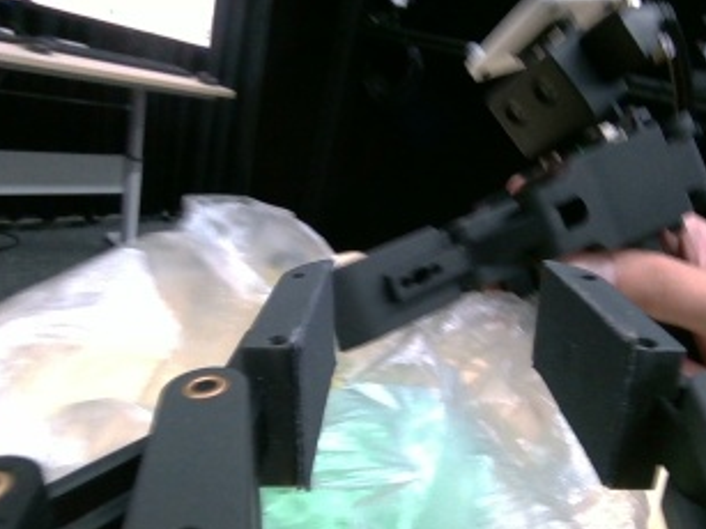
Q: How far is the surface at (x=182, y=187) from where the picture was taken? Use a full sentence.
A: The distance from the camera to the surface at (x=182, y=187) is 2.75 m.
Q: What's the spatial distance between the surface at (x=403, y=134) and the surface at (x=194, y=146)? Use a full sentence.
A: The distance from the surface at (x=403, y=134) to the surface at (x=194, y=146) is 1.44 m.
Q: The surface at (x=54, y=175) or the surface at (x=610, y=226): which one is farther away from the camera? Use a full sentence.
A: Between the surface at (x=610, y=226) and the surface at (x=54, y=175), the one that lies farther from the camera is the surface at (x=54, y=175).
Q: how far away is the surface at (x=194, y=146) from the camera in this shot
Use a full sentence.
A: Measured from the camera, the surface at (x=194, y=146) is 2.69 m away.
Q: Determine the distance from the surface at (x=258, y=86) to the surface at (x=182, y=187). Use a full sentence.
A: The surface at (x=258, y=86) and the surface at (x=182, y=187) are 1.31 m apart.
Q: is the camera less than 4 m away from the surface at (x=265, y=63)
A: Yes
Q: Measure the surface at (x=265, y=63) to the surface at (x=610, y=226), straight line. Use a full sentence.
A: In the real scene, the surface at (x=265, y=63) and the surface at (x=610, y=226) are separated by 1.60 m, point to point.
Q: what is distance of the surface at (x=403, y=134) to the camera
Use a full sentence.
A: From the lens, the surface at (x=403, y=134) is about 1.67 m away.
